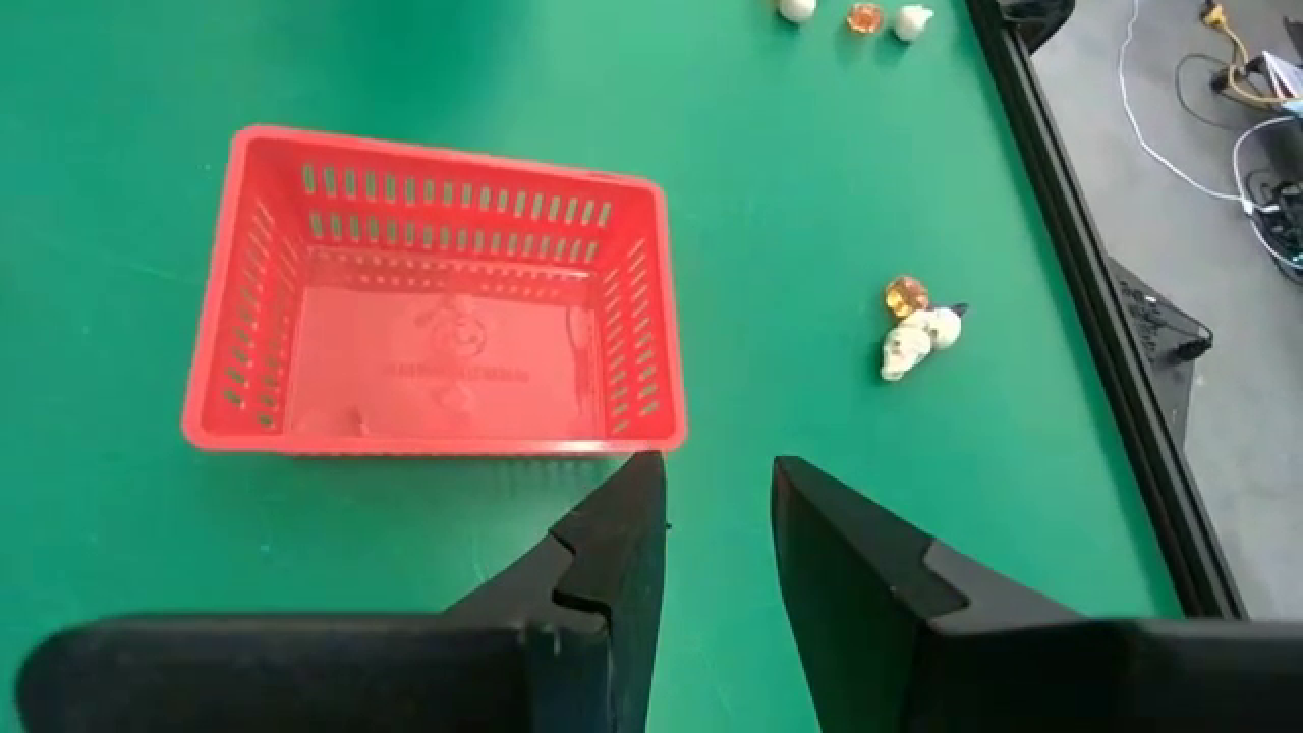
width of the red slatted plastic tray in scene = 152 millimeters.
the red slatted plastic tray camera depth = 280 millimeters.
